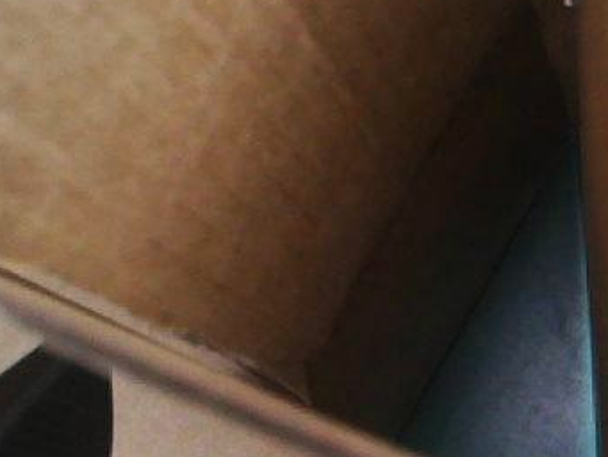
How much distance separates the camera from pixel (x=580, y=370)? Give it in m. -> 0.211 m.
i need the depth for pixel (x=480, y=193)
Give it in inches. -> 8.9 in.
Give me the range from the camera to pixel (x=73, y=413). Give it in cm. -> 11.0 cm.
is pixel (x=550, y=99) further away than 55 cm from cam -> No.
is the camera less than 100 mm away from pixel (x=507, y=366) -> No.
